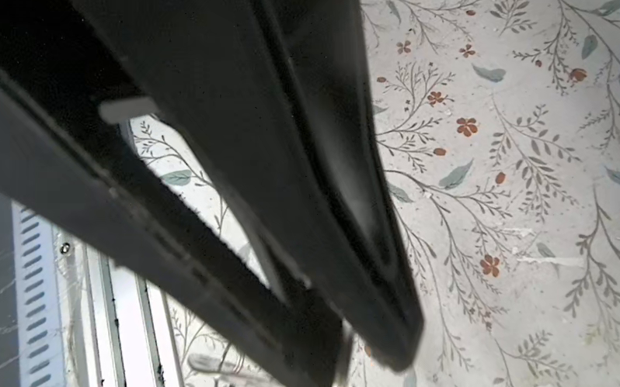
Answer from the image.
Question: Depth-wise, the spot at pixel column 430, row 308 or the spot at pixel column 406, row 36: which comes first?
Answer: The spot at pixel column 430, row 308

Question: Roughly how far is the spot at pixel column 221, row 95 from the spot at pixel column 430, row 308 in the actual scene? No need to be exact. Write numbers in words.
Answer: Thirty-two centimetres

Question: The spot at pixel column 397, row 48 — depth? No need to be exact. Write numbers in words.
Answer: Forty-five centimetres

